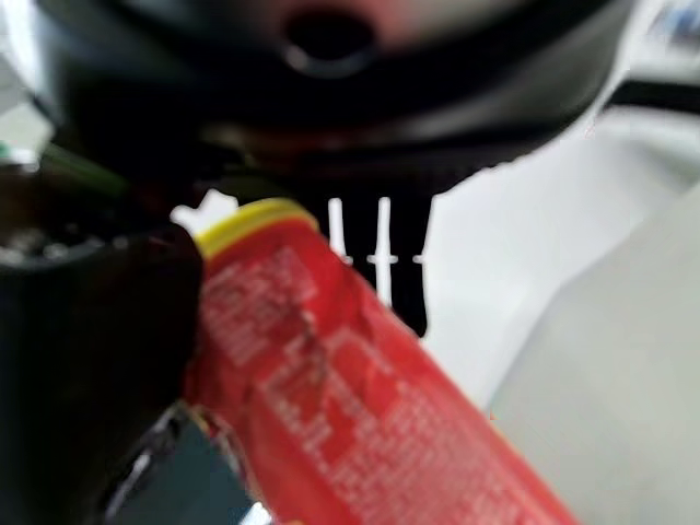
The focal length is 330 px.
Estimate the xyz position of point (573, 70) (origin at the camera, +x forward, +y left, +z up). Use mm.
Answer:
(62, -43, 39)

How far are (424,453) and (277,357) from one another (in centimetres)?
6.8

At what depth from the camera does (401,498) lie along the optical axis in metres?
0.077

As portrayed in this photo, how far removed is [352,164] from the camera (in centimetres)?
6.9

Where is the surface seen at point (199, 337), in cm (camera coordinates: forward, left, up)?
(6.7, 3.0, -1.3)

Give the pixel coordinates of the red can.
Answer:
(329, 383)

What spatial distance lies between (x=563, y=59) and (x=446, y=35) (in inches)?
0.91

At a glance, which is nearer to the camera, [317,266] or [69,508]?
[69,508]

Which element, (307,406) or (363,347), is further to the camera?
(363,347)

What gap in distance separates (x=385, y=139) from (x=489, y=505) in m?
0.086

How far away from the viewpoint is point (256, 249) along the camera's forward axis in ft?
0.272

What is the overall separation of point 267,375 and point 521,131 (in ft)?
0.257

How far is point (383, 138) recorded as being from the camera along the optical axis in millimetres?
64

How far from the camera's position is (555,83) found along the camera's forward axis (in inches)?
2.55

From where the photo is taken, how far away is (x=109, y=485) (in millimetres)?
63

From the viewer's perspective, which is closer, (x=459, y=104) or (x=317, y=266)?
(x=459, y=104)

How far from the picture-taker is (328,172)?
0.071 metres

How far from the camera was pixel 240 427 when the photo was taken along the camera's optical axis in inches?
3.00
